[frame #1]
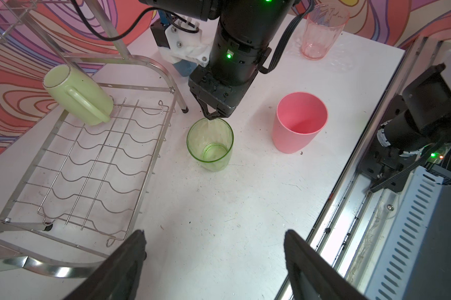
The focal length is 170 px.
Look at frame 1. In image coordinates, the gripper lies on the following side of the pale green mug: right.
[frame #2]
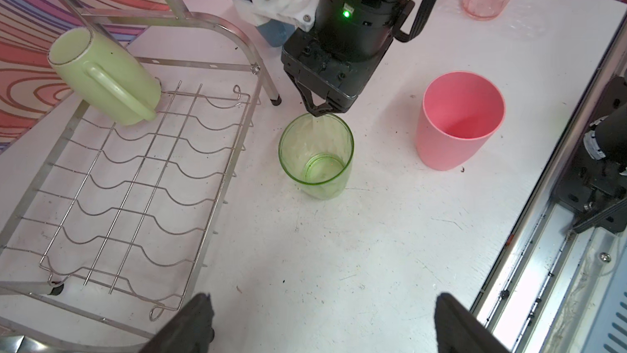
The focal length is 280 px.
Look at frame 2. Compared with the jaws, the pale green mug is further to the left in the image.
